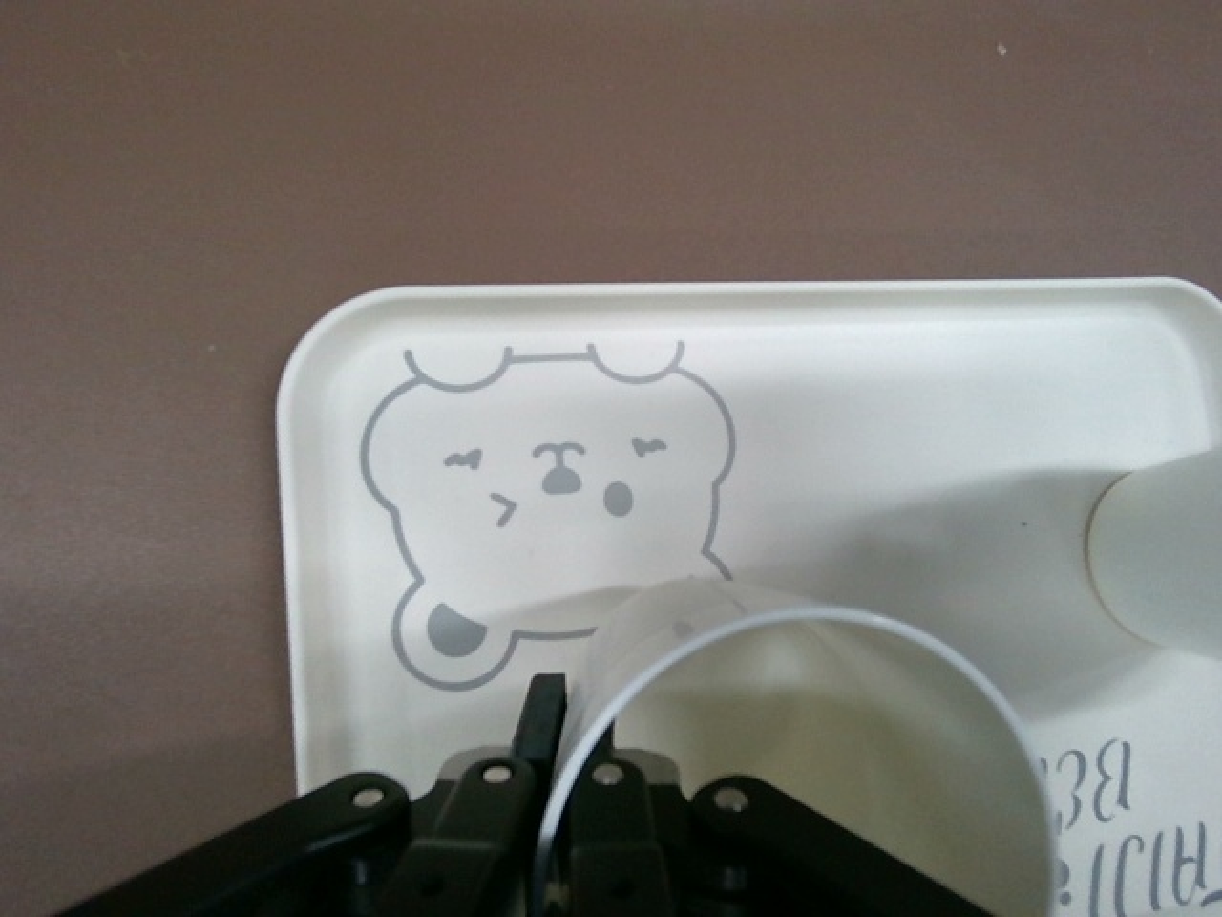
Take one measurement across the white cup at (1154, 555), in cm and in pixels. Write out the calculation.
Real size ~ 5.2 cm
Edge pixels: (1154, 467), (1154, 642)
Apparent size = 642 - 467 = 175 px
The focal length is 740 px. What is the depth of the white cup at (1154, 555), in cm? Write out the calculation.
Distance = focal length * real size / apparent size = 740 * 5.2 / 175 = 22.0 cm
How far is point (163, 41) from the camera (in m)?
0.195
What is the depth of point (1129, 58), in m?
0.267
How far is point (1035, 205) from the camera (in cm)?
25.1
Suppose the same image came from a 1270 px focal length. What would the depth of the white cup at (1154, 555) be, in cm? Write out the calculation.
Distance = focal length * real size / apparent size = 1270 * 5.2 / 175 = 37.7 cm
